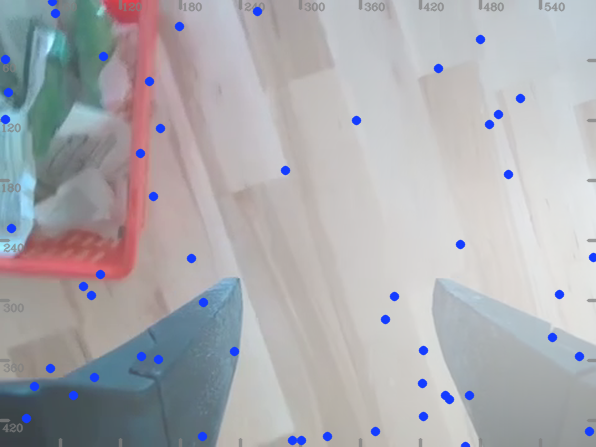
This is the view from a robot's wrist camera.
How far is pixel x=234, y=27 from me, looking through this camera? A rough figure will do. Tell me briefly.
I'd estimate 225mm.
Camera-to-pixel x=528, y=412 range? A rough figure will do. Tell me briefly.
Depth: 68mm.
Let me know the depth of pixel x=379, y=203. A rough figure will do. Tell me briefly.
237mm.
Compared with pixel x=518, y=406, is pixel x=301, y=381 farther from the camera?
Yes.
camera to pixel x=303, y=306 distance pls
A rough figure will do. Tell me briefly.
It's roughly 234mm from the lens.
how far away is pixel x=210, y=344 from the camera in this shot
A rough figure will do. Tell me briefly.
Around 80mm.
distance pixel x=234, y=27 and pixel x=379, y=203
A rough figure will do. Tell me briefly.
Somewhere around 128mm.
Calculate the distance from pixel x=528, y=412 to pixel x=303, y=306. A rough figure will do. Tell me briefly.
Close to 171mm.
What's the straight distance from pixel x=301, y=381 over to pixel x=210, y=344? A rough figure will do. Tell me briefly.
171mm
